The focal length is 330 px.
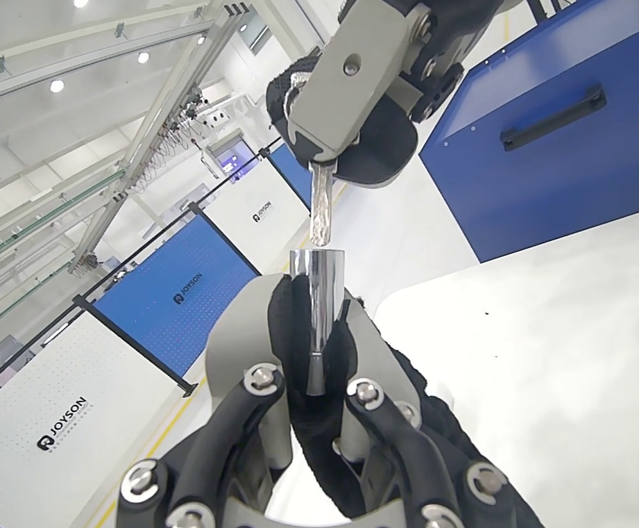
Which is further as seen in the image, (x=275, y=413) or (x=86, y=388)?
(x=86, y=388)

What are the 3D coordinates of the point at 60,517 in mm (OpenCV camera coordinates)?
(-1829, 1749, 1980)

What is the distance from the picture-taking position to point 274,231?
4.303m

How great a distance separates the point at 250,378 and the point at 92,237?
6.660 metres

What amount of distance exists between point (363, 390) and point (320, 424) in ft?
0.099

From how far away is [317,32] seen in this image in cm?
467.6

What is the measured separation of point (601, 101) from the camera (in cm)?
45.5

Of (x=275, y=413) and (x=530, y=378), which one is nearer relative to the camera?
(x=275, y=413)

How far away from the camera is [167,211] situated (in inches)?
225.35

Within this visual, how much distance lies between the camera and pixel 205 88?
6.291 meters

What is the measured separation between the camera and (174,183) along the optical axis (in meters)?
5.897

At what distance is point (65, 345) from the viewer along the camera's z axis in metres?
2.364

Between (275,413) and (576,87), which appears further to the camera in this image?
(576,87)

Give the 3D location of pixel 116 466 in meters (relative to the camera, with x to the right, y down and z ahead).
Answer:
(-1.590, 1.559, 2.331)

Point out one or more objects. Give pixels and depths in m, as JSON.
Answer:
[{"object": "key", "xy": [320, 210], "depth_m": 0.130}, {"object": "lock", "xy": [316, 294], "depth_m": 0.116}]

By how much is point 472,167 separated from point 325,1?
5.038 meters

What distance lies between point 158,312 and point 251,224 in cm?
156.5

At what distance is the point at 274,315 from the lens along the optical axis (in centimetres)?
10.6
